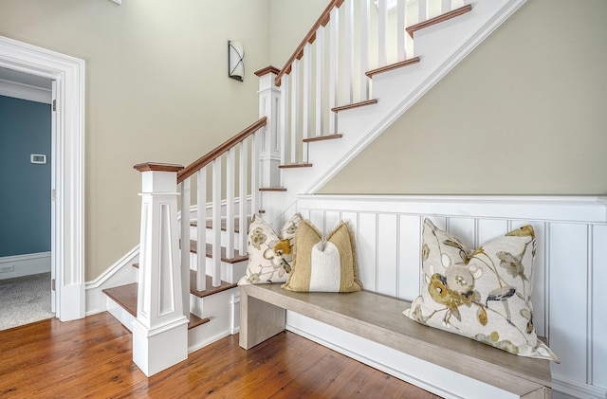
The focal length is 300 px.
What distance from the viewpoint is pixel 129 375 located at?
5.20ft

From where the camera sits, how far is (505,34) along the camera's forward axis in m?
1.37

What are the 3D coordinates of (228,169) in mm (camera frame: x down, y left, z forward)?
(-213, 530, 2098)

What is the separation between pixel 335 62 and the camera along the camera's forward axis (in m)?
1.94

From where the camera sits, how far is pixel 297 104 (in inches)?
87.9

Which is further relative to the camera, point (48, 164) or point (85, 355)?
point (48, 164)

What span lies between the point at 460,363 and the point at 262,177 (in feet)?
5.68

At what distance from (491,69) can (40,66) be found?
2846 mm

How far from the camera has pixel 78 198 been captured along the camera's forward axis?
2254mm

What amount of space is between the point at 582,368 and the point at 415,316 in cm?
64

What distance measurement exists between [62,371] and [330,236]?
5.39 ft

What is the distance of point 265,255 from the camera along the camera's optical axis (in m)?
1.86

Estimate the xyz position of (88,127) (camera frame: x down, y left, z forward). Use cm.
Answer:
(-56, 167, 232)

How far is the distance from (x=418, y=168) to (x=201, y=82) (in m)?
2.45

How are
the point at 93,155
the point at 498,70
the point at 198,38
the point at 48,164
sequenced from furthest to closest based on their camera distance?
the point at 48,164
the point at 198,38
the point at 93,155
the point at 498,70

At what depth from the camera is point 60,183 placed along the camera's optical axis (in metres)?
2.22

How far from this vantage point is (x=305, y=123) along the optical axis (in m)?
2.13

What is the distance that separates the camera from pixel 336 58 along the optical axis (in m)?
1.93

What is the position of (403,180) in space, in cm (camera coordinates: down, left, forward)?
(-11, -56, 166)

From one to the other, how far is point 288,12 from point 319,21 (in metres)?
1.81

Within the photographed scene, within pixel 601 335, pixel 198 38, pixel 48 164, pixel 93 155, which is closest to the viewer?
pixel 601 335

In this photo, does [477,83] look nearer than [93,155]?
Yes
